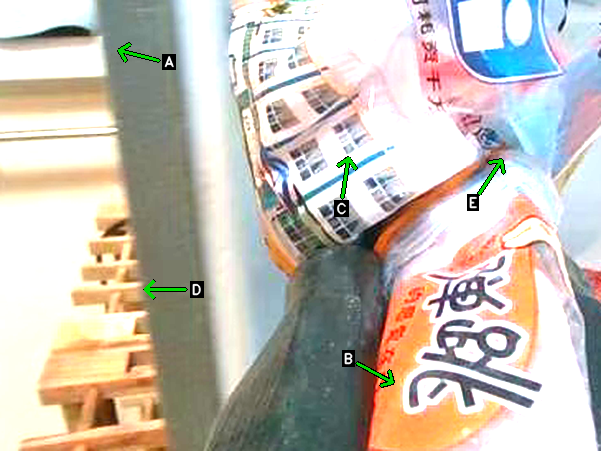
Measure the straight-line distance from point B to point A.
6.2 inches.
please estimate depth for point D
9.1 inches.
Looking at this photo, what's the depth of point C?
3.3 inches.
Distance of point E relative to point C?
0.7 inches.
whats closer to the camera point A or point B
Point B.
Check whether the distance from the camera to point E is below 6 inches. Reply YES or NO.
YES.
